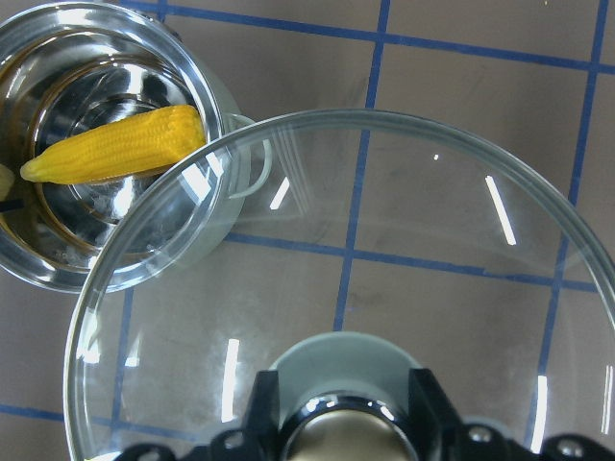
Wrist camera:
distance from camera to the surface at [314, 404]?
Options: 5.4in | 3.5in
5.4in
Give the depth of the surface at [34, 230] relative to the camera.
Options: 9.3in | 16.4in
16.4in
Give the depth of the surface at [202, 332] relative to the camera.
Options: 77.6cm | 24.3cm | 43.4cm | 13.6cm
43.4cm
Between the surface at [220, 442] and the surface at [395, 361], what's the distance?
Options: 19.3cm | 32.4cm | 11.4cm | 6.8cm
6.8cm
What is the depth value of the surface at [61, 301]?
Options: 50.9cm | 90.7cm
50.9cm
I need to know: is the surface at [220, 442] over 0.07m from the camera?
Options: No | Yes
Yes
